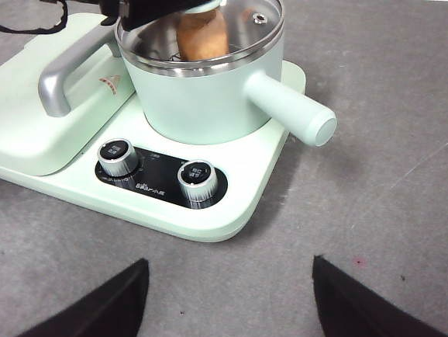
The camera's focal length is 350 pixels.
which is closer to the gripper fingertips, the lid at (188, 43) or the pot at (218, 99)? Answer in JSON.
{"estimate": "pot"}

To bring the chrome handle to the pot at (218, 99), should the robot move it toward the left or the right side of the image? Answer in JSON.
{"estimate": "right"}

